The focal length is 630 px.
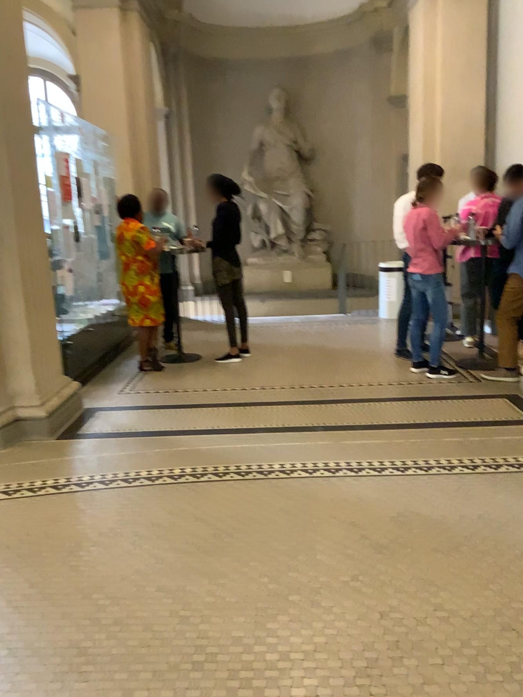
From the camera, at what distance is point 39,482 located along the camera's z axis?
136 inches

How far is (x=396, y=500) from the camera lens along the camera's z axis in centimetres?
307

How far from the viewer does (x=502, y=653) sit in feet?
6.54

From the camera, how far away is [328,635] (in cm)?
211

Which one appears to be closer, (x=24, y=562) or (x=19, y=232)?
(x=24, y=562)

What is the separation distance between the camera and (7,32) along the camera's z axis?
3803mm

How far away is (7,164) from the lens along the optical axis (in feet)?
12.9

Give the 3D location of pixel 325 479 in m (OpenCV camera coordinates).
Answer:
(0.34, 0.70, 3.35)

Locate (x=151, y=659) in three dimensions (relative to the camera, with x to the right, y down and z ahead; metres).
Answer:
(-0.36, 1.01, 2.04)

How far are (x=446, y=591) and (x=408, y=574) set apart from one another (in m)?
0.17

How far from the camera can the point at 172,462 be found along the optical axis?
12.0 feet

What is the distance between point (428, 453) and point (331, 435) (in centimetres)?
64

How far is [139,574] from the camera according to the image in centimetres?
252

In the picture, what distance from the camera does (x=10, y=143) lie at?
3926 millimetres

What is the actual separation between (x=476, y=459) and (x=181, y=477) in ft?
5.37

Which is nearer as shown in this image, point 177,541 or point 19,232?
point 177,541

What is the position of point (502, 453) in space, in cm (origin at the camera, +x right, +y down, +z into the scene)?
(136, 59, 354)

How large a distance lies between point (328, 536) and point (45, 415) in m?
2.31

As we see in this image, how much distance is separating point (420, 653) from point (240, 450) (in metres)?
1.94

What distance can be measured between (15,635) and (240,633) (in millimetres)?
776
